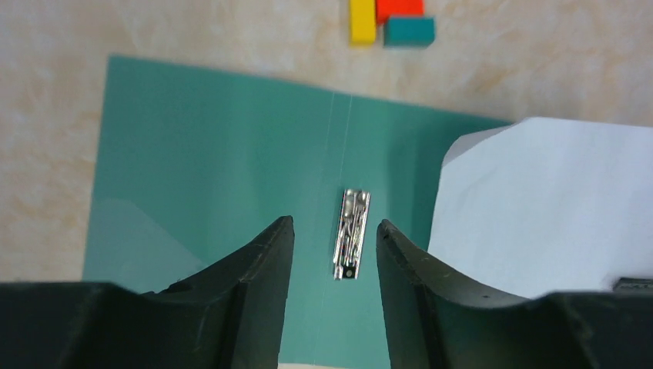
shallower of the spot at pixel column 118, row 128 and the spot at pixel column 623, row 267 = The spot at pixel column 623, row 267.
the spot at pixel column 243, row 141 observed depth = 357 mm.
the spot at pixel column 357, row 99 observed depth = 369 mm.
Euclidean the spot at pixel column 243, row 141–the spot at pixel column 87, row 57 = 179 mm.
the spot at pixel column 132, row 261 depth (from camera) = 349 mm.
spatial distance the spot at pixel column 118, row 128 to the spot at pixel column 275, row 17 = 203 mm.
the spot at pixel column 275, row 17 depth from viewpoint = 356 mm.
